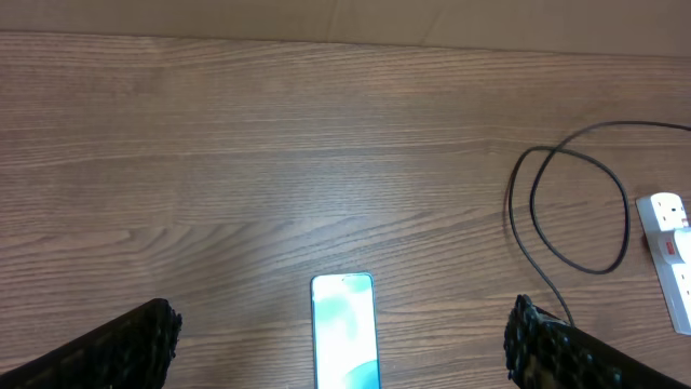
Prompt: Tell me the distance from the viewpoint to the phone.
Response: 42.3 centimeters

